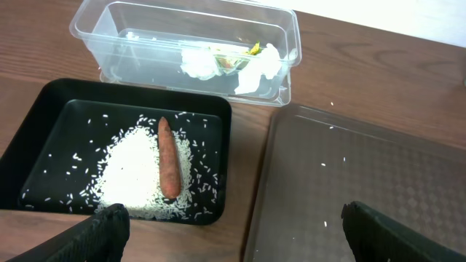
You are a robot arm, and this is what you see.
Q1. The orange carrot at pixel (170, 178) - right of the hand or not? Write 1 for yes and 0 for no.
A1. 0

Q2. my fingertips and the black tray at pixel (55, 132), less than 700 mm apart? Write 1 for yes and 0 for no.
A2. 1

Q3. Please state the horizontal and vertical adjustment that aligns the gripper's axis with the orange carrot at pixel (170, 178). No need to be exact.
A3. It's 82 mm left and 115 mm down.

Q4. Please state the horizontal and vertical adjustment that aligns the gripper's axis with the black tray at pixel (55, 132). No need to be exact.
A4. It's 260 mm left and 78 mm down.

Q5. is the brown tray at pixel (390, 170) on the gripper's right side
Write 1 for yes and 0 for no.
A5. 1

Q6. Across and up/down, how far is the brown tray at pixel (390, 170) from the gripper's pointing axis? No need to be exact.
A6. Move the gripper 252 mm right and 152 mm down.

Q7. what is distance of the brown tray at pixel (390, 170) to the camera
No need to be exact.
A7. It's roughly 380 mm from the lens.

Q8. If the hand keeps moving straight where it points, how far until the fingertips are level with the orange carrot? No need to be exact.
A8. 174 mm forward.

